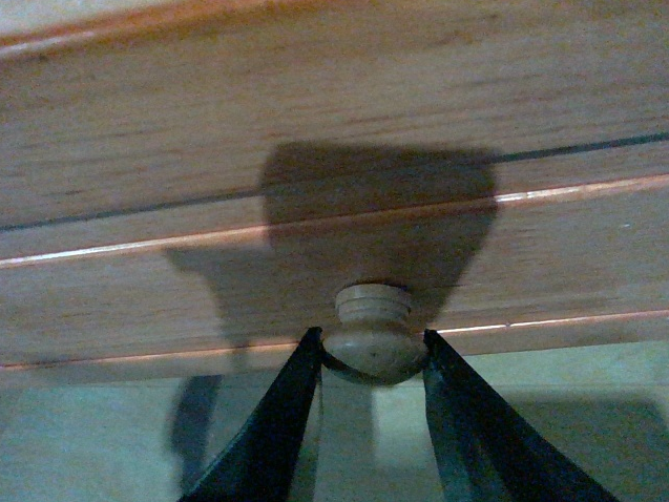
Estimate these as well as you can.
How far from the camera would you say pixel column 432, row 323 is? Roughly is fine.
around 114 millimeters
How far from the camera would you say pixel column 509, row 440 is? Roughly is fine.
around 65 millimeters
Depth-wise, how much farther is pixel column 496, row 262 than pixel column 166, row 161? Roughly is fine.
around 26 millimeters
depth from camera for pixel column 534, row 178
Roughly is fine.
around 67 millimeters
Please report the distance between the lens and pixel column 620, row 206. Roughly is fine.
around 73 millimeters
